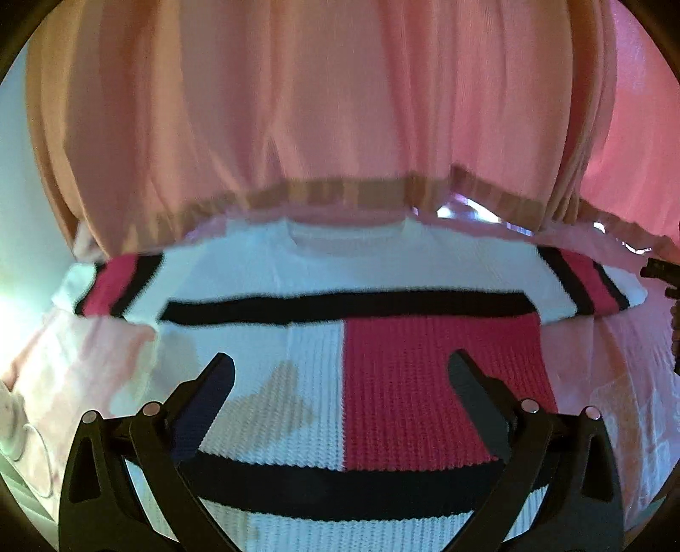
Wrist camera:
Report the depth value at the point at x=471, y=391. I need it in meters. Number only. 0.080
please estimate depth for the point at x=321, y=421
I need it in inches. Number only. 7.5
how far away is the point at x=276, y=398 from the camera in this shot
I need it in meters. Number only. 0.207
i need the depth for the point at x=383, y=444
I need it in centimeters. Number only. 17.4
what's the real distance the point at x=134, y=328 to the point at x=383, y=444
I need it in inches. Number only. 13.0
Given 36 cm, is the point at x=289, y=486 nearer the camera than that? yes
